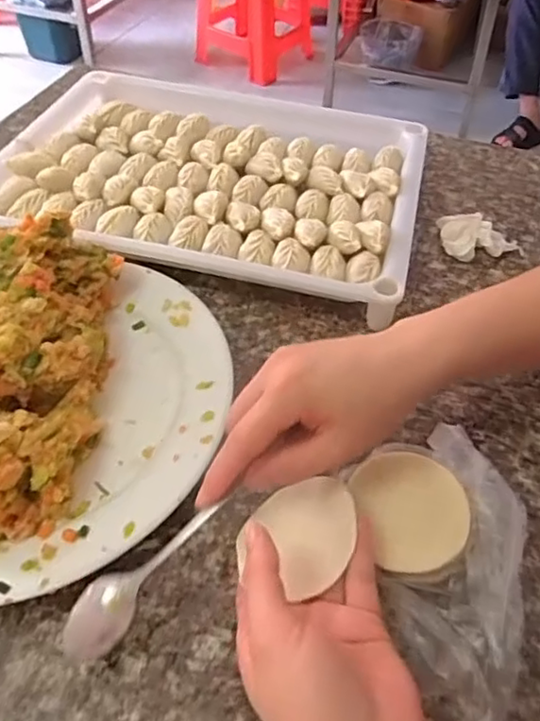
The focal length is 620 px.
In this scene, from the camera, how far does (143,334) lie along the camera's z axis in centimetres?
48.5

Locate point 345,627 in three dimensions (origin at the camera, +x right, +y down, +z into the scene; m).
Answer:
(0.040, 0.124, 0.336)

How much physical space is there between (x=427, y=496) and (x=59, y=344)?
24.6 centimetres

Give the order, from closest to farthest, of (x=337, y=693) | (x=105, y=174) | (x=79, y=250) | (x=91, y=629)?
(x=337, y=693) < (x=91, y=629) < (x=79, y=250) < (x=105, y=174)

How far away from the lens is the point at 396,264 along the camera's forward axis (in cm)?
47.9

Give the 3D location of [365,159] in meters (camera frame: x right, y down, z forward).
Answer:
(0.094, -0.199, 0.569)

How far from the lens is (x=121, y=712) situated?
1.176 ft

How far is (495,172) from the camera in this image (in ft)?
2.049

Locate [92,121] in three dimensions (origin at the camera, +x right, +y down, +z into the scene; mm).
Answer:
(-172, -240, 594)

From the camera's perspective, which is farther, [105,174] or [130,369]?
[105,174]

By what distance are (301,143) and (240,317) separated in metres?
0.200

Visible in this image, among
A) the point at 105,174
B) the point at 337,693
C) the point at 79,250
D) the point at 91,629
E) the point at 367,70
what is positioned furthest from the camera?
the point at 367,70

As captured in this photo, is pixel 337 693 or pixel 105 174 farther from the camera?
pixel 105 174

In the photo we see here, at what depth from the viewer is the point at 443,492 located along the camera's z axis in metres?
0.387

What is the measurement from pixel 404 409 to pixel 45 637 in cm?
22.4

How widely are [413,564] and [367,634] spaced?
5.4 cm

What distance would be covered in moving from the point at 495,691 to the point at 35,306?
1.118 ft

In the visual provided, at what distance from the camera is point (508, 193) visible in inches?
23.70

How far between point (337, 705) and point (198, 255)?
31.2 cm

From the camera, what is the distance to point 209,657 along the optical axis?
0.371 metres

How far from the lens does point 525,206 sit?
1.937 feet

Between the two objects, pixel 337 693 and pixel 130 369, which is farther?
pixel 130 369

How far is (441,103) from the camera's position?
6.448 ft
